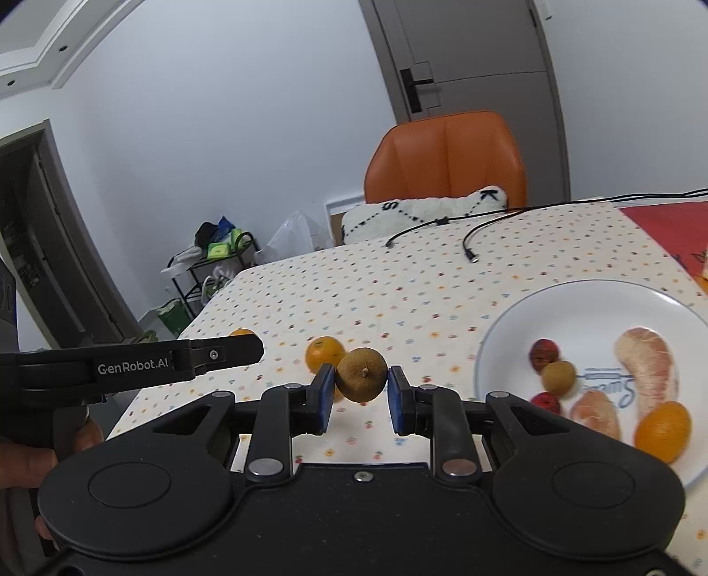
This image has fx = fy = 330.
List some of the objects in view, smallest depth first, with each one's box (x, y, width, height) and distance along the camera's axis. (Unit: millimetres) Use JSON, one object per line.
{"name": "white plate", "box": [475, 280, 233, 206], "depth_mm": 241}
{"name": "small orange fruit", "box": [304, 336, 42, 38], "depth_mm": 297}
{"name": "orange leather chair", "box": [364, 111, 163, 97], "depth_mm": 845}
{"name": "white patterned cushion", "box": [342, 186, 165, 58], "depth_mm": 903}
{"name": "gray door", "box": [372, 0, 196, 205], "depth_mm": 1288}
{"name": "clear plastic bag", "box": [255, 211, 78, 54], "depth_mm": 1663}
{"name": "black metal cart", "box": [168, 232, 92, 87], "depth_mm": 2152}

